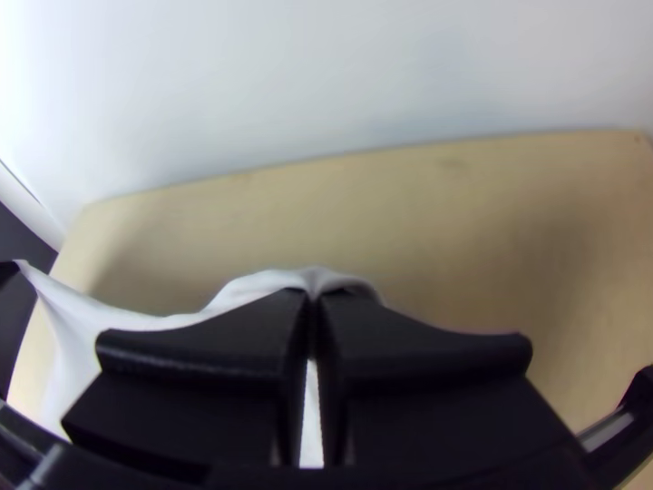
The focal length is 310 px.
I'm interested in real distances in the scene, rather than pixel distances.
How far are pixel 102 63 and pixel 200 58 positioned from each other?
179 millimetres

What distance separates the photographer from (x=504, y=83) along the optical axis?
0.295 metres

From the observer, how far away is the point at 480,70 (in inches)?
11.38

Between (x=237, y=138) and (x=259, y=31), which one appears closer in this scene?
(x=259, y=31)

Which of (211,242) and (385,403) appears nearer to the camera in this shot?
(385,403)

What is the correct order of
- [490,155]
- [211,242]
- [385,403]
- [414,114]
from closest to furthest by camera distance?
[385,403]
[490,155]
[414,114]
[211,242]

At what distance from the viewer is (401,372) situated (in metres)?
0.039

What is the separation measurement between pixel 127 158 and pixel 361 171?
447mm

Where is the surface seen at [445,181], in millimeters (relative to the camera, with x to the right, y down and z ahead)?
(134, -68, 326)

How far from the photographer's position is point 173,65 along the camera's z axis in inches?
12.85

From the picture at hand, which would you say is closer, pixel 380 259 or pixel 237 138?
pixel 380 259

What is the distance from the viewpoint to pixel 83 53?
292mm

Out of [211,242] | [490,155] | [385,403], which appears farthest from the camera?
[211,242]

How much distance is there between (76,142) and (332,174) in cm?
54.0

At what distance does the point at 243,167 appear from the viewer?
486mm

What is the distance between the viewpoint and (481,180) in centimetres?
30.8

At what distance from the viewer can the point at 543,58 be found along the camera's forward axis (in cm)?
25.0

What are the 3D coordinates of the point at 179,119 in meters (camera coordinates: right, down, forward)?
(-0.225, -0.187, 0.409)

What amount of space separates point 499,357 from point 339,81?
1.194 ft

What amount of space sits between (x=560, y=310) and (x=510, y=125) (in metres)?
0.261

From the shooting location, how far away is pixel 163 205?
50.9cm

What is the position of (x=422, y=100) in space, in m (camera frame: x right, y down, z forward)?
(0.120, -0.175, 0.342)

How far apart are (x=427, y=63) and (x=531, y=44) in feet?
0.437
